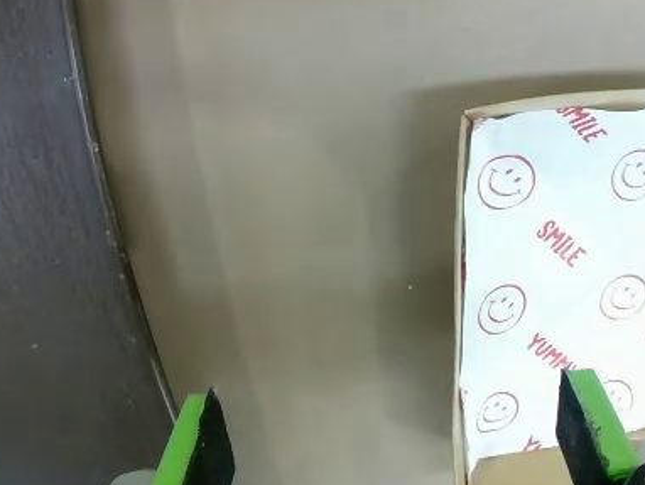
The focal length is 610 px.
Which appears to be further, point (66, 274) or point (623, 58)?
point (66, 274)

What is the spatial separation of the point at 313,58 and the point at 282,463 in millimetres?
147

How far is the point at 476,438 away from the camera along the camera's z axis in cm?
21.3

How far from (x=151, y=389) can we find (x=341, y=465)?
0.076m

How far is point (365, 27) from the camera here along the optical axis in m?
0.166

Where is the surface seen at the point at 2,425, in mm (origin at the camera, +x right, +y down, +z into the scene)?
(-133, 75, 222)

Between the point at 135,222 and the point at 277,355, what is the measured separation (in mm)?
64

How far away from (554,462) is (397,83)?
0.151 metres

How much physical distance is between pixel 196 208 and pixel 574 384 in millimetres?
121

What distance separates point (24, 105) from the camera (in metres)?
0.174

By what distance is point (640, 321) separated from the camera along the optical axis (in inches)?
7.69

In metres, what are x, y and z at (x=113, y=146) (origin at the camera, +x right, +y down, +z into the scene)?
(-0.065, -0.029, 0.182)

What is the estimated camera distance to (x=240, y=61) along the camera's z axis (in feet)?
0.561

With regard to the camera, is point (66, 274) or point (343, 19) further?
point (66, 274)

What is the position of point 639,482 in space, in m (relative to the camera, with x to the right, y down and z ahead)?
(0.051, 0.041, 0.087)

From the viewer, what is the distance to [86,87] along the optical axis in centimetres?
17.5

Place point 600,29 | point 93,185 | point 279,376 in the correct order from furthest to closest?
point 279,376 → point 93,185 → point 600,29

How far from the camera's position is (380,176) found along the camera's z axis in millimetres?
181

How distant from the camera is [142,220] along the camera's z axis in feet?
0.623

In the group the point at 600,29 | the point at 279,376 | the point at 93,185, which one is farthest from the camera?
the point at 279,376

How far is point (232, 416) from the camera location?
0.707ft

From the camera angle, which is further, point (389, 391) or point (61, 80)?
point (389, 391)

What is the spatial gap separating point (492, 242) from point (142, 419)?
14.0cm
